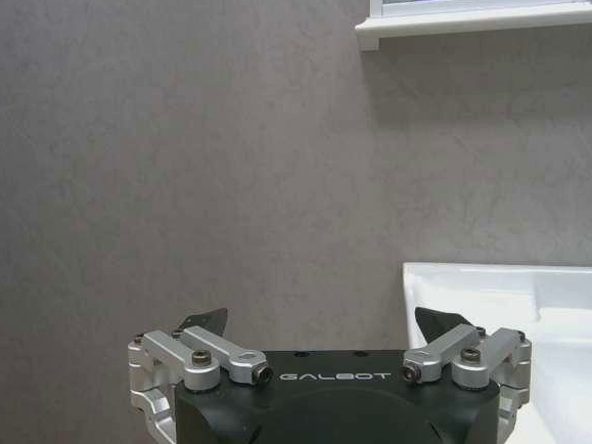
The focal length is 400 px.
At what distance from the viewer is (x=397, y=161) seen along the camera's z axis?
21.8 cm

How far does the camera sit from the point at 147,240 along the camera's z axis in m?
0.260

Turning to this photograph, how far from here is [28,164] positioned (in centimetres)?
26.9

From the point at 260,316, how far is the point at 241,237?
0.052 meters

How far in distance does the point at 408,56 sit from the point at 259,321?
0.177m

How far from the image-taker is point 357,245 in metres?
0.232

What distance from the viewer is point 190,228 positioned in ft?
0.826

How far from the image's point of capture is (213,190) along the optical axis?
0.797 feet

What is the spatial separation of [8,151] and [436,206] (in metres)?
0.279

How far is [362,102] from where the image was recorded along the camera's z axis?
8.50 inches

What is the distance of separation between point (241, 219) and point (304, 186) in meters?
0.043

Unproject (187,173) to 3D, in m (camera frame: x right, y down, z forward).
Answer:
(-0.066, -0.030, 0.245)

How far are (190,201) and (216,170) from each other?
0.026 m

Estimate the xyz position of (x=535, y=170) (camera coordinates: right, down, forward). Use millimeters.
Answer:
(124, -27, 205)

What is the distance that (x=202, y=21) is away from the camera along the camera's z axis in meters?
0.225

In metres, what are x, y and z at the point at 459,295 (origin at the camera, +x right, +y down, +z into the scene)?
(0.087, 0.039, 0.211)

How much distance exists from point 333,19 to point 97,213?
18.9 centimetres

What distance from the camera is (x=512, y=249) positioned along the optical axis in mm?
215
